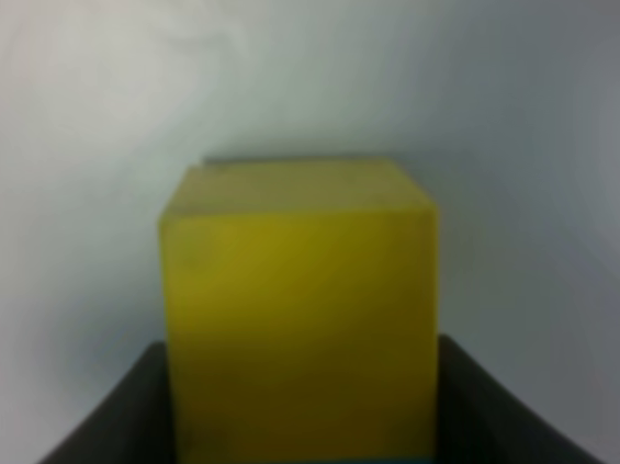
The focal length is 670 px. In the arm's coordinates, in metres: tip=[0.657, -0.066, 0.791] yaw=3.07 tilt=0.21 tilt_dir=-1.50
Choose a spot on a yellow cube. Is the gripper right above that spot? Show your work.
Yellow cube: pixel (301, 308)
Going straight down, the gripper lands at: (285, 375)
Offset right in the image ≈ 0.002 m
Offset up in the image ≈ 0.017 m
Image right, in the arm's axes = (cos(yaw), sin(yaw)) = (cos(3.07), sin(3.07)) = (-0.997, 0.072)
Image up, in the arm's axes = (-sin(yaw), cos(yaw)) = (-0.072, -0.997)
Move = offset right * image right + offset up * image up = 0.002 * (-0.997, 0.072) + 0.017 * (-0.072, -0.997) = (-0.003, -0.017) m
New position = tip + move = (0.657, -0.066) + (-0.003, -0.017) = (0.654, -0.083) m
Length of the move = sqrt((-0.003)^2 + (-0.017)^2) = 0.017 m
Lined up (within 0.02 m)? 0.017 < 0.02, so yes
